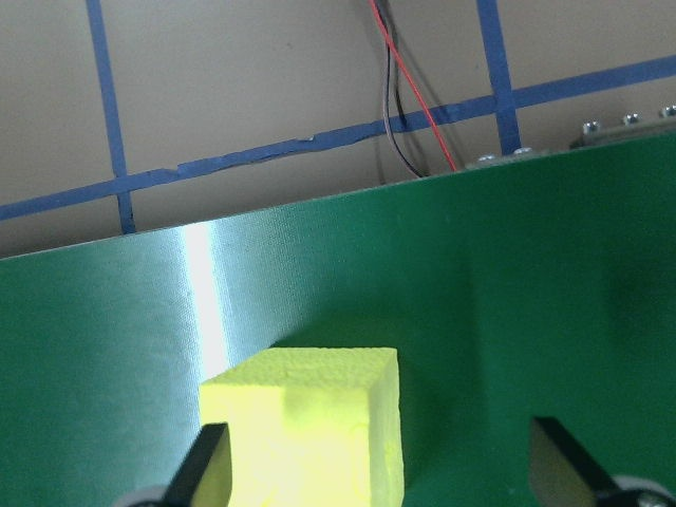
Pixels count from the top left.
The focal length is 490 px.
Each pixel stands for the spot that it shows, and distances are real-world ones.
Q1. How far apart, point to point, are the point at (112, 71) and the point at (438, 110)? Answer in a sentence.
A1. The distance is about 212 mm.

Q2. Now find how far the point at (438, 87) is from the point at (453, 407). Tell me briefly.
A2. Estimated: 170 mm.

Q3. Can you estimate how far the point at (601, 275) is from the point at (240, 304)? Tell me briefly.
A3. About 155 mm, straight-line.

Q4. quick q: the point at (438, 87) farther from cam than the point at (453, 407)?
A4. Yes.

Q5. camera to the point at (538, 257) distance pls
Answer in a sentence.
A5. It's roughly 198 mm from the lens.

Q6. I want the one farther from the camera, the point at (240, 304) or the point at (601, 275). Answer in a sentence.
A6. The point at (240, 304) sits farther back.

